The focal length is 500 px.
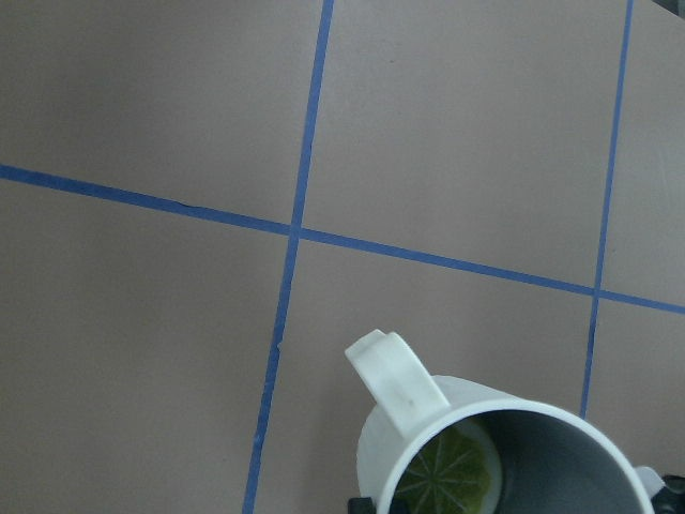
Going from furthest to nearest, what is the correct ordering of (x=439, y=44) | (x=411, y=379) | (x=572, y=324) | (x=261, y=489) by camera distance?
(x=572, y=324), (x=439, y=44), (x=261, y=489), (x=411, y=379)

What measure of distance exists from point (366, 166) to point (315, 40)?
12.5 cm

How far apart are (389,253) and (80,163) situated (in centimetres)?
27.7

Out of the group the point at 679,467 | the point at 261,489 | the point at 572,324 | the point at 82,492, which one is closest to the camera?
the point at 82,492

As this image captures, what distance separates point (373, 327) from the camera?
1.581 ft

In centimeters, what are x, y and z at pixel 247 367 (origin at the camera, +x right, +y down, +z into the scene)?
(-8.2, 9.3, 43.1)

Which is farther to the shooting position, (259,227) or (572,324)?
(572,324)

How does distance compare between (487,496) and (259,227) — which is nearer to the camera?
(487,496)

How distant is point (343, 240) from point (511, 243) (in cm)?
20.5

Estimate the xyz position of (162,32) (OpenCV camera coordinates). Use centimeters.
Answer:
(-14.7, -18.5, 40.5)

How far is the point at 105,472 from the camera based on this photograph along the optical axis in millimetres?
384

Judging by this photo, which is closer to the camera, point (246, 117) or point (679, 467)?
point (246, 117)

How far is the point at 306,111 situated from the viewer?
1.496 feet

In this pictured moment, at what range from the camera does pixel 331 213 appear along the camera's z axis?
1.526 feet

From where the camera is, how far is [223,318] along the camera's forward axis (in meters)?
0.42

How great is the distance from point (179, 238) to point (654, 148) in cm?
61.5

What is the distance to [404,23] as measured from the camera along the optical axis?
1.638 feet

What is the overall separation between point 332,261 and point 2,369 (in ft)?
0.89

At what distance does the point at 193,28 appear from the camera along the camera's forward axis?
0.41m

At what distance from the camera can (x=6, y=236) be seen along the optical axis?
14.16 inches

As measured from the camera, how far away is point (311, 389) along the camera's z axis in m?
0.46

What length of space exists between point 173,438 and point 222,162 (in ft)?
0.76

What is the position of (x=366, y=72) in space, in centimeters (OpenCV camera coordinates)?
(2.3, -18.2, 48.2)
